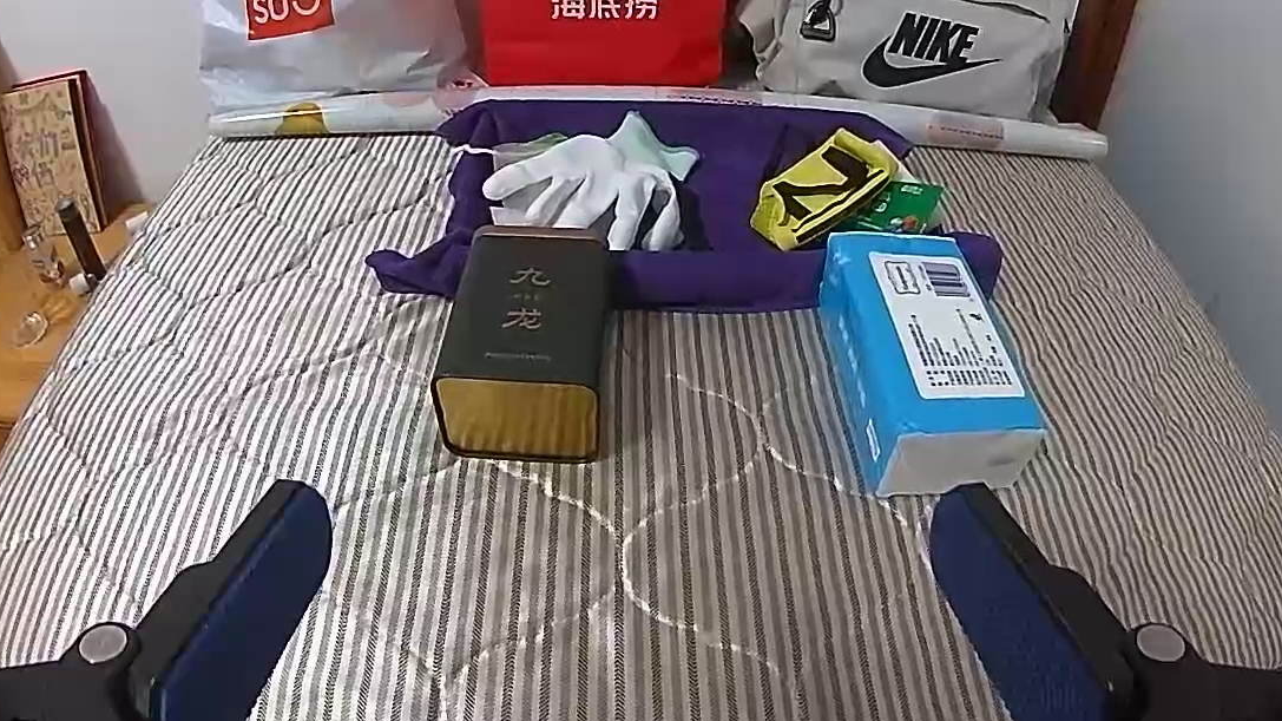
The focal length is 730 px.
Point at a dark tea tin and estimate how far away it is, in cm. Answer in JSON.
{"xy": [521, 348], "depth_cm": 34.1}
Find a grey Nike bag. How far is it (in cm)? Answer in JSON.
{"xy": [907, 28], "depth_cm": 60.8}
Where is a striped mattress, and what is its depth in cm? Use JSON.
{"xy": [643, 559], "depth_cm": 32.6}
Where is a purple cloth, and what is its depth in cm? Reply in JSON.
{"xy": [725, 266], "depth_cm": 44.3}
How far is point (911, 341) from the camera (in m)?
0.36
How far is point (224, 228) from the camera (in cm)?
51.0
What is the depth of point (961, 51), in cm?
61.3
